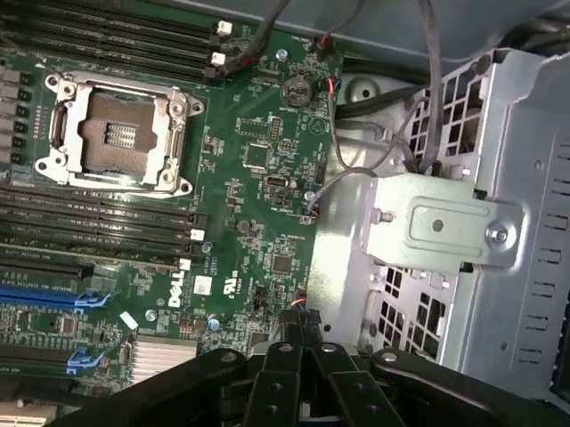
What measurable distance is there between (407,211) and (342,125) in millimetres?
117

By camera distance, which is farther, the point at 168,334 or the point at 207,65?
the point at 168,334

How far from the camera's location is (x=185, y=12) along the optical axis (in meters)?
0.236

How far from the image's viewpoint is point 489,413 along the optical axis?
0.077 meters

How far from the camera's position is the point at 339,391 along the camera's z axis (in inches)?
3.25

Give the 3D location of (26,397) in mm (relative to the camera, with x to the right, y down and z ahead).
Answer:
(-167, 116, 225)

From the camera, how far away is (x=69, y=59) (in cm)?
23.0

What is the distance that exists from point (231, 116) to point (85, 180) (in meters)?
0.108

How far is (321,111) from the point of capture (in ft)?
0.834

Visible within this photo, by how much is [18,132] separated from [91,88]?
5.7 cm

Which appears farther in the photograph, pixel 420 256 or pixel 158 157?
pixel 158 157

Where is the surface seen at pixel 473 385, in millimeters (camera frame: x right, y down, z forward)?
(48, 42, 87)

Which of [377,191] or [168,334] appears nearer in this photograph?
[377,191]

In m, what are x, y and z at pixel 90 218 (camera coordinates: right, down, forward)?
(-0.132, 0.000, 0.237)

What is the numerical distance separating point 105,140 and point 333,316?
0.211 metres

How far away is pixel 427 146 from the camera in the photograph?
185 millimetres

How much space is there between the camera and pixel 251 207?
0.252 meters

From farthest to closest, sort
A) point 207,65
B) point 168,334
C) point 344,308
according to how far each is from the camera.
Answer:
point 344,308 > point 168,334 > point 207,65

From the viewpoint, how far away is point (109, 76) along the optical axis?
0.233 meters

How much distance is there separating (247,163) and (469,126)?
0.467ft

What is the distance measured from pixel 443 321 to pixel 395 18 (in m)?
0.184

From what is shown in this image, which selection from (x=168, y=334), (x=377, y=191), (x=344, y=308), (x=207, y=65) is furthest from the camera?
(x=344, y=308)

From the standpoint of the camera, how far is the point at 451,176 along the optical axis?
8.13 inches
